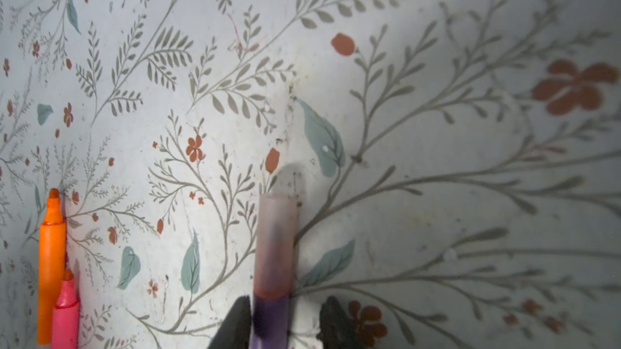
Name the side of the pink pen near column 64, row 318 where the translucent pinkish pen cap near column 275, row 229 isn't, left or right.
Left.
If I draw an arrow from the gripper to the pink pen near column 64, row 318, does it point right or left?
Left.
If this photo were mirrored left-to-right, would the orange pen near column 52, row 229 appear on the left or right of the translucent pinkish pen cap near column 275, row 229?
Right.
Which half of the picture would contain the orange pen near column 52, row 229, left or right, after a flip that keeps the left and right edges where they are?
Left.
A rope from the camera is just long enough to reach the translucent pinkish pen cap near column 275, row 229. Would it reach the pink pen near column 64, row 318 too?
No.
